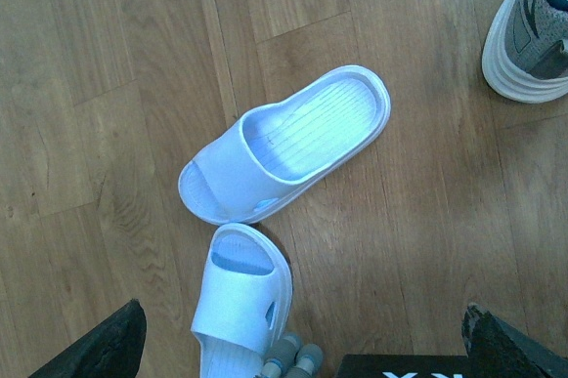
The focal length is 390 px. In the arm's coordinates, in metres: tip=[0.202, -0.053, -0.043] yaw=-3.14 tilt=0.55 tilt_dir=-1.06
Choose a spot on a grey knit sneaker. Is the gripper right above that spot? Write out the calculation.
Grey knit sneaker: at (531, 46)
Where the gripper would land: (357, 239)
Gap right in the image ≈ 0.120 m
Gap up in the image ≈ 0.148 m
Image right, in the arm's axes = (cos(yaw), sin(yaw)) = (cos(-3.14), sin(-3.14)) = (-1.000, -0.002)
Image up, in the arm's axes = (-sin(yaw), cos(yaw)) = (0.002, -1.000)
Move = gap right × image right + gap up × image up = 0.120 × (-1.000, -0.002) + 0.148 × (0.002, -1.000) = (-0.120, -0.148) m
Target = tip + move = (0.202, -0.053) + (-0.120, -0.148) = (0.082, -0.201) m
Distance to move = √((-0.120)² + (-0.148)²) = 0.191 m
Lined up (within 0.02 m)? 0.191 ≥ 0.02, so no
